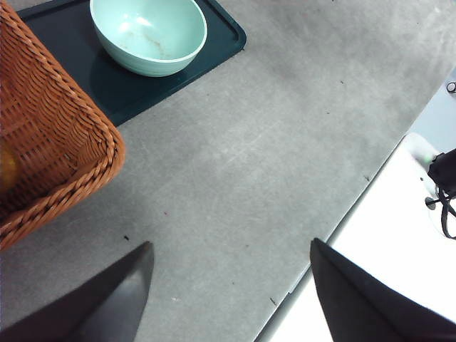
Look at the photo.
Input: What direction, left or right, puts the gripper in line with the mint-green bowl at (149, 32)?
Output: Left
Input: alignment move for the plate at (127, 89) (inches)? Round it.
Output: Left: 5 inches and up: 1 inch
Input: Which direction, left or right, aligns the end effector with the basket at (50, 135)?
Output: Left
